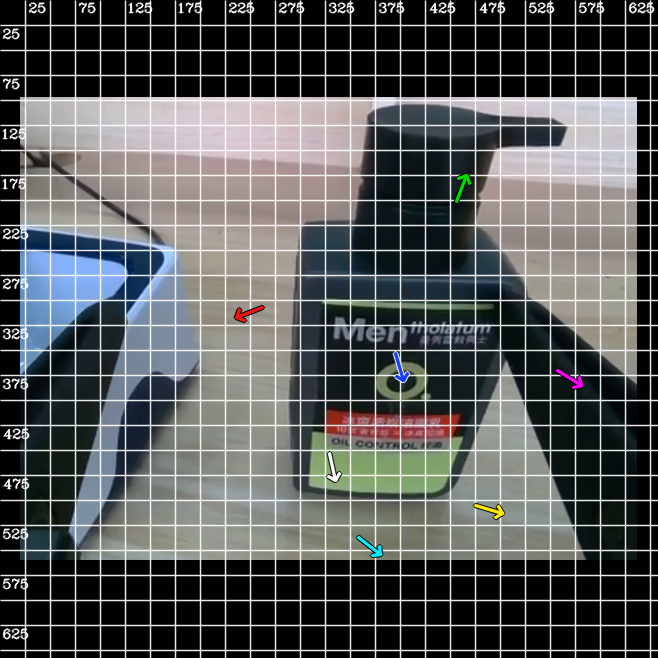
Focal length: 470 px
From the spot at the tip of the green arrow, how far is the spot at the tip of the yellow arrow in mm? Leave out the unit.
135
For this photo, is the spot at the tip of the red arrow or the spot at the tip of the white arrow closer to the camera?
spot at the tip of the white arrow
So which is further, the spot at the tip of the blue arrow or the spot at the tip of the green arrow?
spot at the tip of the blue arrow
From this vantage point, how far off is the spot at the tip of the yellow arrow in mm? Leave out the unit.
188
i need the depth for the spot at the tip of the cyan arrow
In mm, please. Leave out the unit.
170
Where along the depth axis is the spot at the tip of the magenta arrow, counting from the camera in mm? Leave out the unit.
92
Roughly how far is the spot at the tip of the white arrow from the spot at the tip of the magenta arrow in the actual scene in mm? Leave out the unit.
105
